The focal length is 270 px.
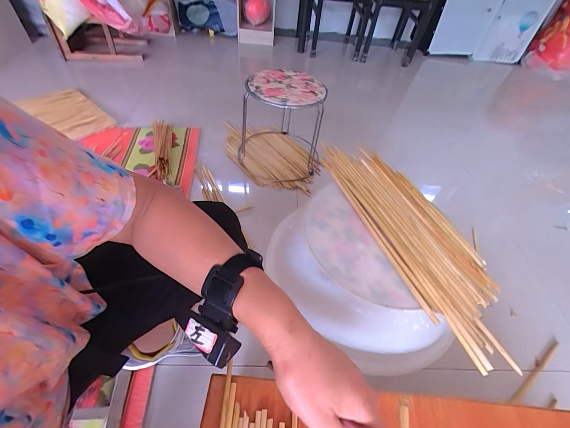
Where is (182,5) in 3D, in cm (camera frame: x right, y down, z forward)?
(-65.3, -131.8, 173.5)

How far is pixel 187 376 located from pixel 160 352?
0.109 m

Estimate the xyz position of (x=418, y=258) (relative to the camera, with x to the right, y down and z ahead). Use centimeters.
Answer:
(25.9, 8.7, 53.1)

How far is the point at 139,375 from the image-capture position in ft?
2.066

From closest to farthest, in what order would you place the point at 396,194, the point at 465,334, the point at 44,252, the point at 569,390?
1. the point at 44,252
2. the point at 465,334
3. the point at 396,194
4. the point at 569,390

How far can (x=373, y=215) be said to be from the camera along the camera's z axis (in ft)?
1.966

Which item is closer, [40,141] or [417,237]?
[40,141]

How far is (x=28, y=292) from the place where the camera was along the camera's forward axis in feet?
0.821

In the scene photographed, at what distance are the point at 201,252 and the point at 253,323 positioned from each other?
8.5cm

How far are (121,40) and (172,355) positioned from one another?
190.3 cm

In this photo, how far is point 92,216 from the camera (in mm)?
244

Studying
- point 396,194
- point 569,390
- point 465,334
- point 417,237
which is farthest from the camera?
point 569,390

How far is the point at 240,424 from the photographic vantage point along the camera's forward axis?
406 millimetres

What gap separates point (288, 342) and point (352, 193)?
0.454 meters

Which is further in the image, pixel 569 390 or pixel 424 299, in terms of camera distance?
pixel 569 390

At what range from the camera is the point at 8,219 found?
0.645 ft

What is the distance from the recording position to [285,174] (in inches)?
45.43

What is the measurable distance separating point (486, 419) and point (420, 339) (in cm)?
13.6

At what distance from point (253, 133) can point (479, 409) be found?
1.246 metres

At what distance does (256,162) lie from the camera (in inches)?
46.57

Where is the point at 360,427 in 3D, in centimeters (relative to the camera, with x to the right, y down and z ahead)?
(6.3, 18.0, 23.0)

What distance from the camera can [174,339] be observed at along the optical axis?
60.4 centimetres
